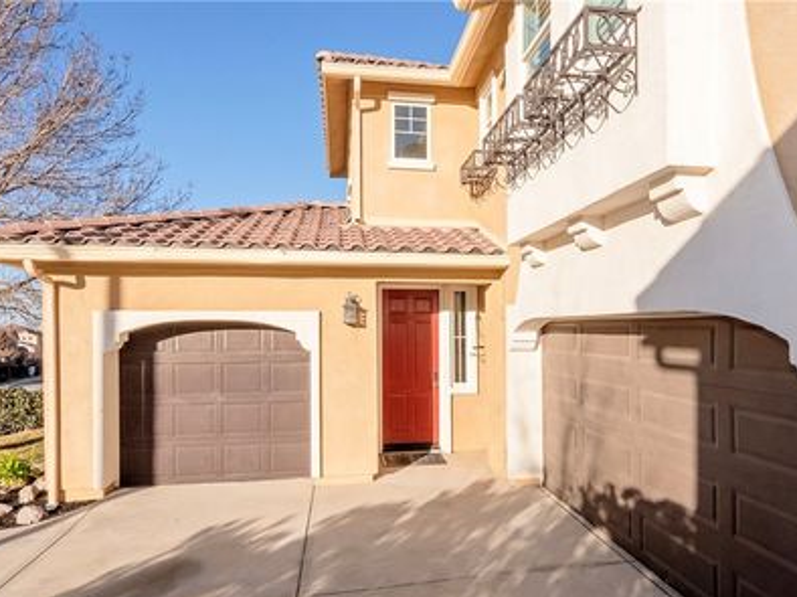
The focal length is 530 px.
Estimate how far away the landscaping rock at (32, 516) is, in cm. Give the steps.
Edges: (14, 516), (46, 512)
Real size ≈ 40.0 cm
Apparent size = sqrt((46 - 14)^2 + (516 - 512)^2) = 32 px
Depth = focal length * real size / apparent size = 530 * 40.0 / 32 = 662.5 cm
